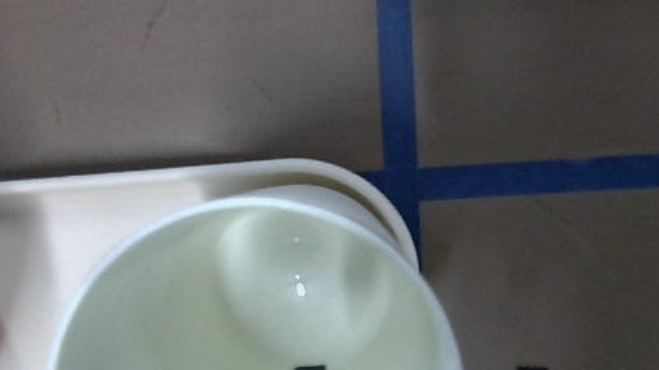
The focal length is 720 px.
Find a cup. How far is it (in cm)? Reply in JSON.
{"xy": [246, 287], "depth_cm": 21.2}
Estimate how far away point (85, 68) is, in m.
0.206
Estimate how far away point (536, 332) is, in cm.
21.5
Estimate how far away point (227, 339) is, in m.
0.208
